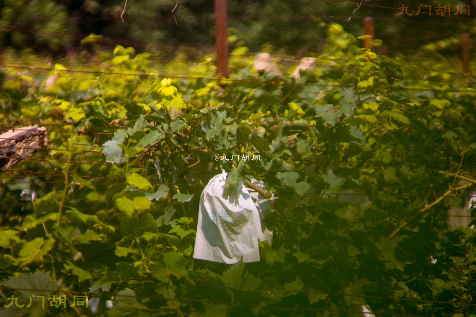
The overall length of the green leaf seen at (86, 218) works out to seventeen centimetres.
The vine stem seen at (64, 190) lies at roughly one hundred seventy-one centimetres from the camera.
